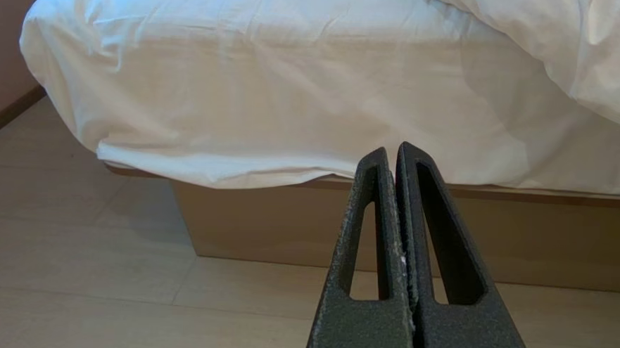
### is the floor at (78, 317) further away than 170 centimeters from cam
no

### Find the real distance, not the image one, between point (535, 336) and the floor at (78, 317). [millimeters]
887 millimeters

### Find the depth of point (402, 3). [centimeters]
61.1 centimeters

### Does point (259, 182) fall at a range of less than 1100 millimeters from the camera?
yes

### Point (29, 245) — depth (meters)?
1.130 meters

